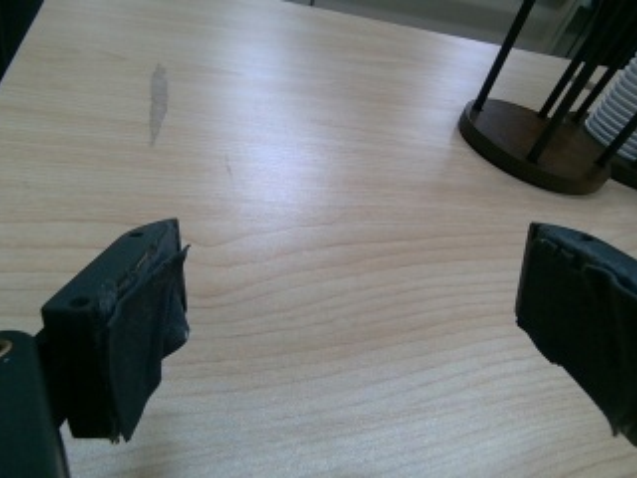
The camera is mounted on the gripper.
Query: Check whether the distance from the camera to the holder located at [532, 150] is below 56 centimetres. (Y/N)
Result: Y.
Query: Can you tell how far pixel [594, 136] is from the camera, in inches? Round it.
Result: About 13 inches.
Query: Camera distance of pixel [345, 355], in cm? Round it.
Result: About 15 centimetres.
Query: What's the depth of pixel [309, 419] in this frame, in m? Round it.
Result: About 0.13 metres.
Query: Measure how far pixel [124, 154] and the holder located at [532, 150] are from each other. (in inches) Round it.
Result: About 9 inches.
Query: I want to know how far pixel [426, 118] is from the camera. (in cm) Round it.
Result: About 31 centimetres.
